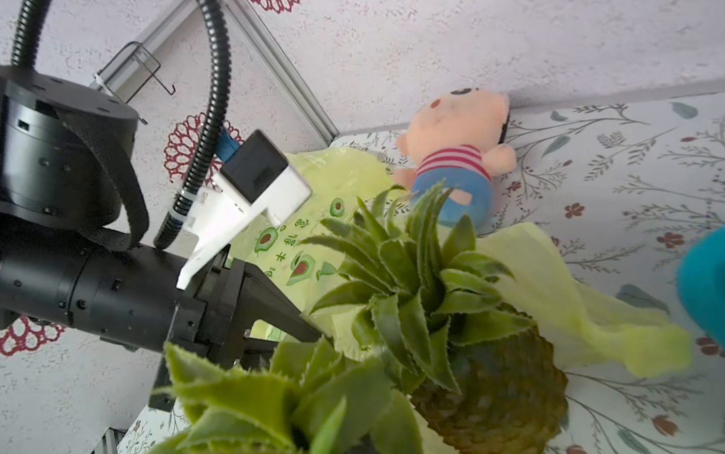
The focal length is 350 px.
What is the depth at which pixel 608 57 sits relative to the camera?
1.440ft

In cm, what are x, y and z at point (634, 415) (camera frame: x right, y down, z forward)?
(17.8, 11.8, 25.5)

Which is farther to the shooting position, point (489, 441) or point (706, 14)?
point (706, 14)

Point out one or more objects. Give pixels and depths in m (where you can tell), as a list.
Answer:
- plush doll (455,151): 0.399 m
- crown leaves (252,420)

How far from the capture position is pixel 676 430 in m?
0.241

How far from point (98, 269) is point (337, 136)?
0.675 m

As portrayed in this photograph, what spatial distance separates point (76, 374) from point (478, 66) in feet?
2.672

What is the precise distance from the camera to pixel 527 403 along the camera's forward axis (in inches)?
8.27

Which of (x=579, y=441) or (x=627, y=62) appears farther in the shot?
(x=627, y=62)

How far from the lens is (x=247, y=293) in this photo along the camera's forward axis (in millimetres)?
193

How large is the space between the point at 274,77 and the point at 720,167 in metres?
0.683

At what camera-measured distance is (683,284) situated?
0.192m

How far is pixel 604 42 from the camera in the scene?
42.9 cm

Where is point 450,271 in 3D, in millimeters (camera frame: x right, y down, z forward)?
(42, 21, 181)

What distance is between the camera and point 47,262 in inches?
6.33

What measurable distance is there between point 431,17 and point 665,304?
40.7cm

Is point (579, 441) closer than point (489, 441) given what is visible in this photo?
No

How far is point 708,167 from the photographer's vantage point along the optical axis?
33.2cm
